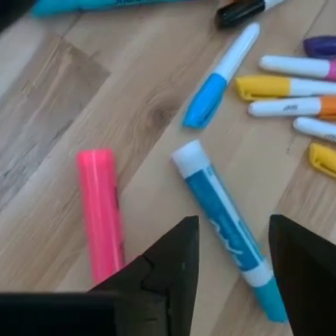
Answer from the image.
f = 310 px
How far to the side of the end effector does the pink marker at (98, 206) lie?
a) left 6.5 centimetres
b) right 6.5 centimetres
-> a
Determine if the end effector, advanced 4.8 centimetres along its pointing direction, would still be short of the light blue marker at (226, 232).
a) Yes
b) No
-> a
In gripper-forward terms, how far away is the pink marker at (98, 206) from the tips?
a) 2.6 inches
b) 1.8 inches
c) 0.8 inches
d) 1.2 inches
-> b
